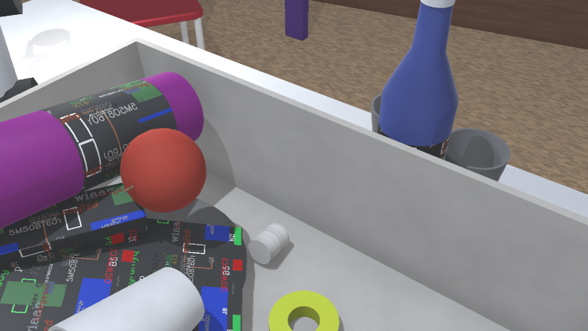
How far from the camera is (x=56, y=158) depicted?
1.523 feet

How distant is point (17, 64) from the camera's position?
93.9 cm

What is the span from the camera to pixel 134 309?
1.338ft

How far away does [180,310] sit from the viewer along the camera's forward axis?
16.96 inches

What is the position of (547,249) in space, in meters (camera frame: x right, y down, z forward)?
(0.218, 0.072, 0.443)

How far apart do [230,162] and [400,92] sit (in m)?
0.26

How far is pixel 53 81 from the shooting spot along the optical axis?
57.2cm

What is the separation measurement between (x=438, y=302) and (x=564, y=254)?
15.4 centimetres

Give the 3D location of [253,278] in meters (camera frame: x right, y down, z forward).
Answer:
(-0.044, 0.125, 0.575)

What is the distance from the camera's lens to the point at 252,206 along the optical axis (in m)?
0.66

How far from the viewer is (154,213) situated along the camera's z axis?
24.87 inches

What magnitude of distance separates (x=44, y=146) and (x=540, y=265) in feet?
1.48

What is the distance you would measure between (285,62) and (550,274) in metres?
2.25

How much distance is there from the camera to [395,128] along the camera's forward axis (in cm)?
51.5

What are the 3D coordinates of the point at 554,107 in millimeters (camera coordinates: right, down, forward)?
(1165, -259, 2301)

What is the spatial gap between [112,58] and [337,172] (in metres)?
0.30

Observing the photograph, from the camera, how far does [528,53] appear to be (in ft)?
8.76

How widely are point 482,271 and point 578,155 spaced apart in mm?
1816
